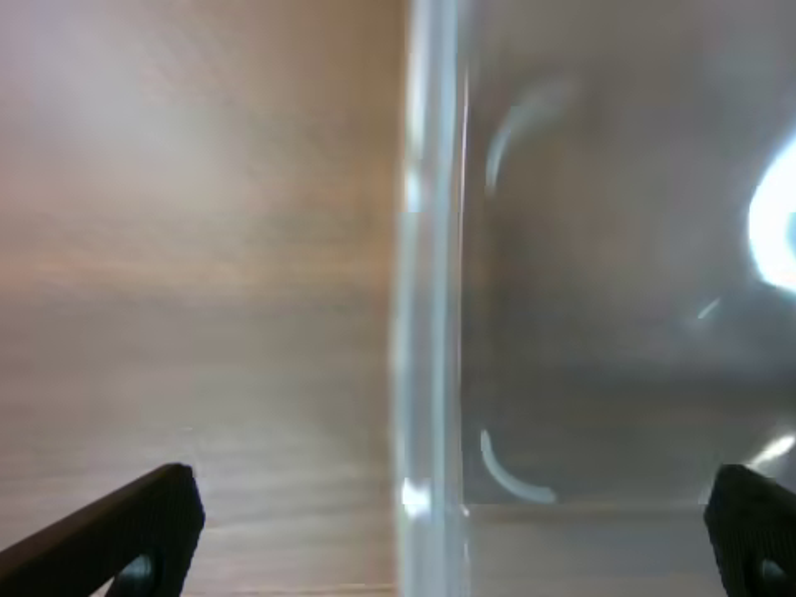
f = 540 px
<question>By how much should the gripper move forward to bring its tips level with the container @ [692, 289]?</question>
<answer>8.8 cm.</answer>
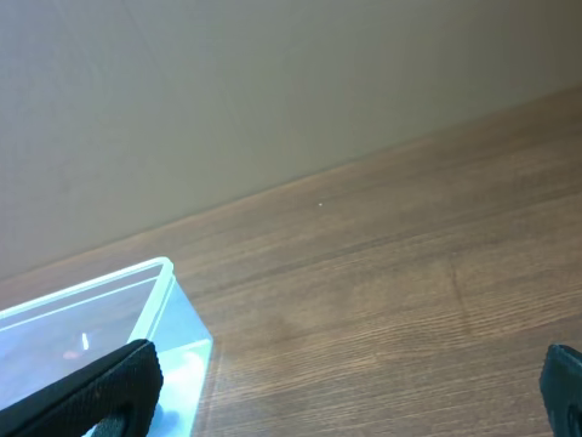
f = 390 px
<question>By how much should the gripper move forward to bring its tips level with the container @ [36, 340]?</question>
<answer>21.2 cm.</answer>
